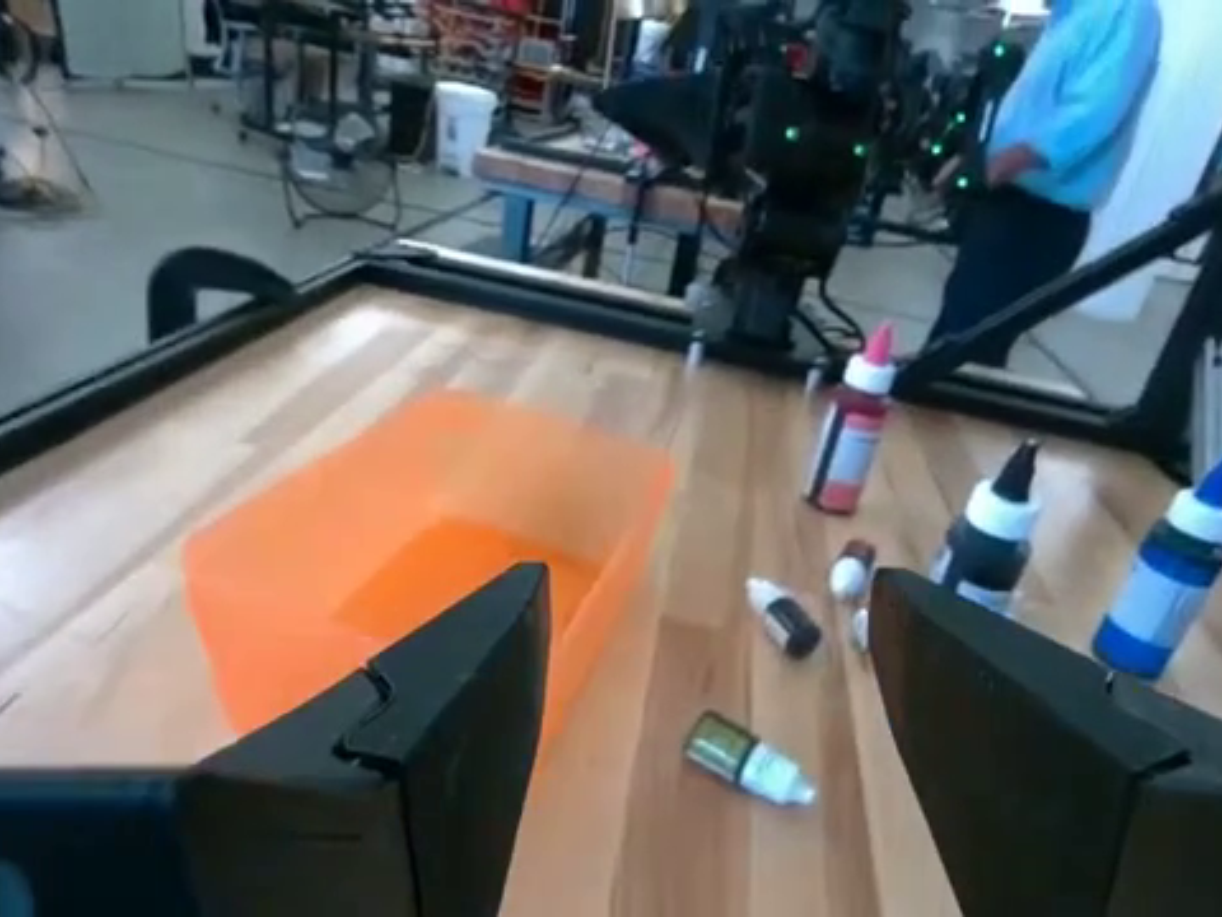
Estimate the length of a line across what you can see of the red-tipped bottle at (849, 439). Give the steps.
Physical size ≈ 11.7 cm
Endpoints: (828, 509), (884, 324)
Size in the image = √((884 − 828)² + (509 − 324)²) = 193 px
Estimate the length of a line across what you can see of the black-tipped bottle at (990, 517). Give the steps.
Physical size ≈ 2.7 cm
Endpoints: (965, 509), (1030, 532)
Size in the image = √((1030 − 965)² + (532 − 509)²) = 69 px
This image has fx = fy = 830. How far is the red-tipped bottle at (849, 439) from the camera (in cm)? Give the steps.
Distance = focal length × physical size ÷ size in the image = 830 × 11.7 ÷ 193 = 50.3 cm
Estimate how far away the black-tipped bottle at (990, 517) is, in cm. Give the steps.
Distance = focal length × physical size ÷ size in the image = 830 × 2.7 ÷ 69 = 32.5 cm
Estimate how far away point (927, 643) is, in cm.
9.1
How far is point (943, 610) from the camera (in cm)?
9.2
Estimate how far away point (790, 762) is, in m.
0.298
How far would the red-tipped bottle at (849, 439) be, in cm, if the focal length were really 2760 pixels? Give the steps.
Distance = focal length × physical size ÷ size in the image = 2760 × 11.7 ÷ 193 = 167.3 cm
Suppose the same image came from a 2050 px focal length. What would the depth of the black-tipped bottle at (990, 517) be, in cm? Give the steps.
Distance = focal length × physical size ÷ size in the image = 2050 × 2.7 ÷ 69 = 80.2 cm
